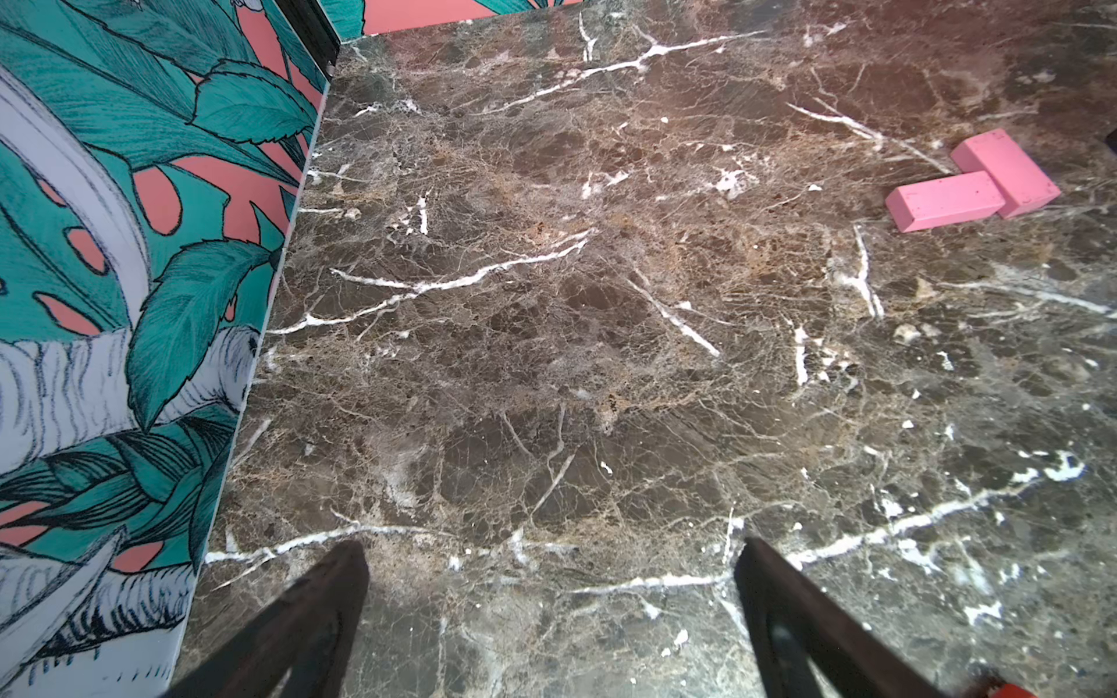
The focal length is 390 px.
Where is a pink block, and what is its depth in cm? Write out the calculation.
Position in the image: (963, 197)
Endpoints: (940, 179), (949, 224)
Apparent size = √((949 - 940)² + (224 - 179)²) = 46 px
Actual size ≈ 3.2 cm
Distance = focal length × actual size / apparent size = 390 × 3.2 / 46 = 27.1 cm
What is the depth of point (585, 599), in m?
0.24
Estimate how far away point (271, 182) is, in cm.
41.5
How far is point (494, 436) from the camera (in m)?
0.28
